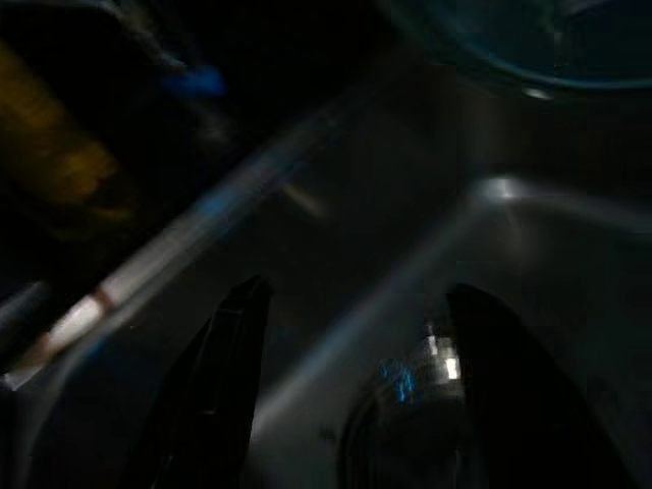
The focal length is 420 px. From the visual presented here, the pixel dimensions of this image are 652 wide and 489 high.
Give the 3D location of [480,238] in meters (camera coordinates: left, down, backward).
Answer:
(-0.149, -0.004, -0.414)

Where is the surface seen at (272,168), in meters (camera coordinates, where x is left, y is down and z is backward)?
(0.043, -0.055, -0.310)

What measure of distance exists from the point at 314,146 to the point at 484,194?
203 millimetres

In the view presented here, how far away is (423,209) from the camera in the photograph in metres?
0.407

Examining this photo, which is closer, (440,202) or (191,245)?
(191,245)

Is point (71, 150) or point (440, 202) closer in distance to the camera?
point (71, 150)

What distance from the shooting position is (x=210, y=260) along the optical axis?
303 mm

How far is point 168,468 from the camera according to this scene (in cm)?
6.1

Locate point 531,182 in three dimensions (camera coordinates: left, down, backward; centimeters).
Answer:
(-19.7, -5.9, -40.8)

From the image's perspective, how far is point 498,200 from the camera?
0.424 metres

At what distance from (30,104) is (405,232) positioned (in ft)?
1.033

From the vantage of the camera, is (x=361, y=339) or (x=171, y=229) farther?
(x=361, y=339)

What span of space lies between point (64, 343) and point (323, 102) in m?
0.252

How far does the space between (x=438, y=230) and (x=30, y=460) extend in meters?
0.369

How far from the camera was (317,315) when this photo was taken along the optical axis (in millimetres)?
381

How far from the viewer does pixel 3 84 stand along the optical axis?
265 mm

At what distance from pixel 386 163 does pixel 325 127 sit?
0.226 feet

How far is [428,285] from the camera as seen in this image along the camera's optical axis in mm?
405

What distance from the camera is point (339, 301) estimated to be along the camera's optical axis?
0.390 metres

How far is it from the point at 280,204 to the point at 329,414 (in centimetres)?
19.1

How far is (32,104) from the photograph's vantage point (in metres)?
0.280
